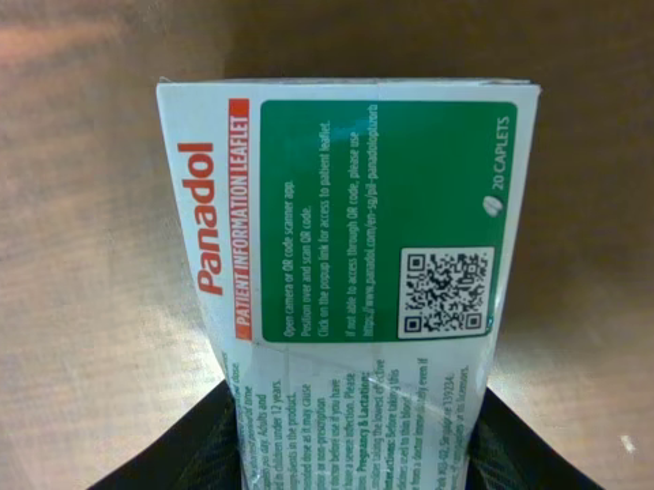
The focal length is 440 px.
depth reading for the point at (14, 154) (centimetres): 9.4
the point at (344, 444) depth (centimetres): 7.3
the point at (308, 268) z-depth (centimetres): 6.4
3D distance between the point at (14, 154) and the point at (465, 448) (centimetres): 10.5
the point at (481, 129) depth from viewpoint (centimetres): 5.8
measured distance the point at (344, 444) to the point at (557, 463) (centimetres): 3.2
